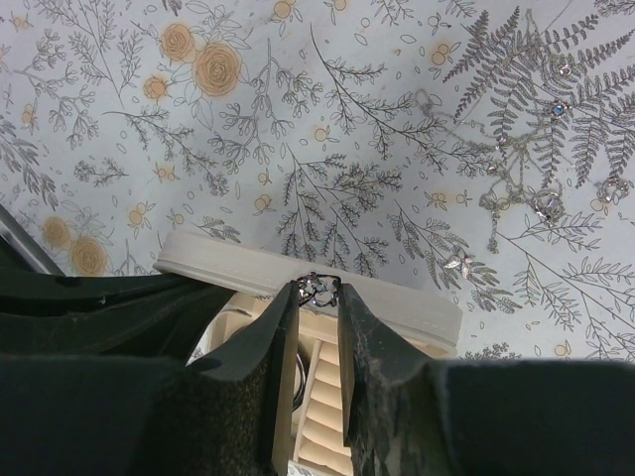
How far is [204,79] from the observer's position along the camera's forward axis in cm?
29.7

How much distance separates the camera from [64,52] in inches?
12.75

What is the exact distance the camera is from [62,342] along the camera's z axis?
0.131m

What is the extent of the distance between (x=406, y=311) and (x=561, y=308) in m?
0.148

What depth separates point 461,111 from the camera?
257 mm

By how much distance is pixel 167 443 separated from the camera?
3.1 centimetres

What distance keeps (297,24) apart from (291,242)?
15.8 cm

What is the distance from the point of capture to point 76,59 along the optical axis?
32.2cm

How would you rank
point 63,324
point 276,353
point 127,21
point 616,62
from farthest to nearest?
point 127,21, point 616,62, point 63,324, point 276,353

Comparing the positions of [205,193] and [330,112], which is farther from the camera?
[205,193]

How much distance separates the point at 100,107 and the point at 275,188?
169mm

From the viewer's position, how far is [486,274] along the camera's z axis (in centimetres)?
26.6

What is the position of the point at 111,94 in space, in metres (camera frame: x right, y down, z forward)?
(-0.174, -0.123, 0.319)

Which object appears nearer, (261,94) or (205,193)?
(261,94)

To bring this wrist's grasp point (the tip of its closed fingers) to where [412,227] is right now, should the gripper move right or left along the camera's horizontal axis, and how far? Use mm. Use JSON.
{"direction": "right", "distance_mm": 65}

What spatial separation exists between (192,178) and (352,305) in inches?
9.24

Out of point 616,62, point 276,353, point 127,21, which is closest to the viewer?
point 276,353

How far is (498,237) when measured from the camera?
0.262 metres

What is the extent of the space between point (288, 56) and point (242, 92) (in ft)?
0.142

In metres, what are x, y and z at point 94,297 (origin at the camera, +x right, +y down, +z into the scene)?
(-0.093, 0.022, 0.158)

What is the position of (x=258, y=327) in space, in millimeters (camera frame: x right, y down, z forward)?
(-16, 22, 98)

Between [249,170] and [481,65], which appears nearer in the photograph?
[481,65]

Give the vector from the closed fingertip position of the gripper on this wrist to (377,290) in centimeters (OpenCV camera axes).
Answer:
(2.6, 0.3, 2.7)

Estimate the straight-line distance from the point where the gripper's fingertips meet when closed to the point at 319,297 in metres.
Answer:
0.005

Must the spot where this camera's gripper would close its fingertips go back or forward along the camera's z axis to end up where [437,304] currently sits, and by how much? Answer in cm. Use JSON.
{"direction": "forward", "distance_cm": 2.8}

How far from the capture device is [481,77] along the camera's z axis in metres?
0.252

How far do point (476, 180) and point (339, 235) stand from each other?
102 millimetres
